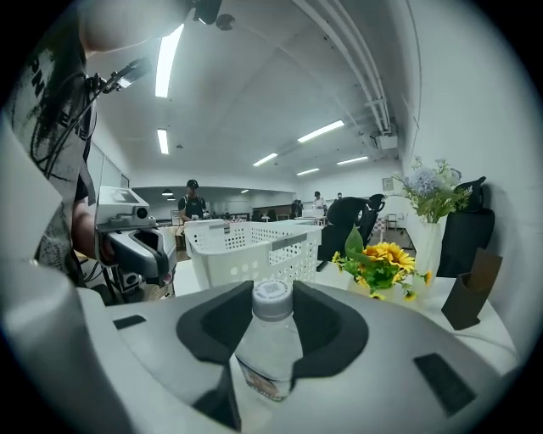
Operator: Camera-wise, the surface at (169, 180) or the surface at (277, 199), which is closer?
Robot: the surface at (169, 180)
Operator: Which one is closer to the lens, the surface at (292, 119) or the surface at (280, 269), in this image?
Robot: the surface at (280, 269)
Operator: From the camera's viewpoint, is the surface at (302, 272) closer in than the surface at (263, 112)? (yes/no)
Robot: yes
